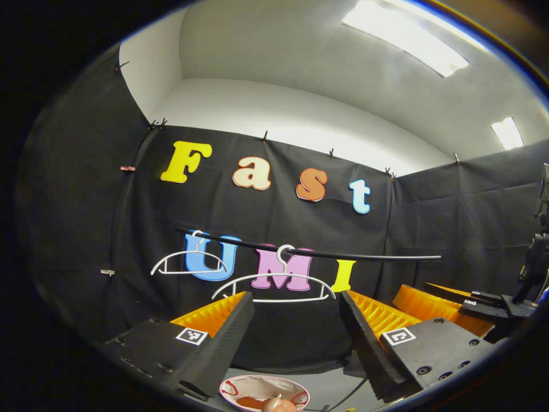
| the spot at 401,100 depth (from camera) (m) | 1.553 |
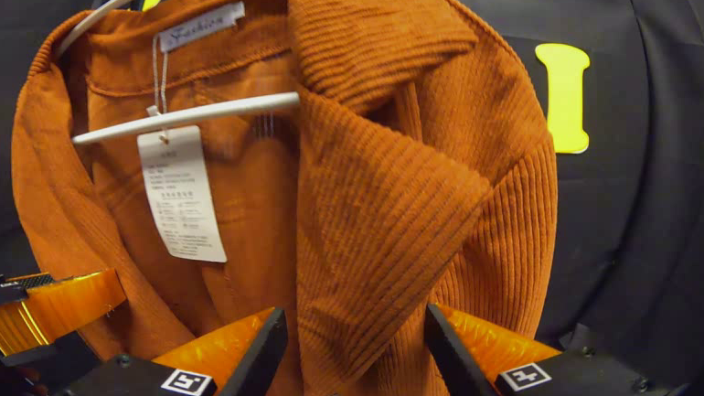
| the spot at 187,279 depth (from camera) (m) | 0.186 |
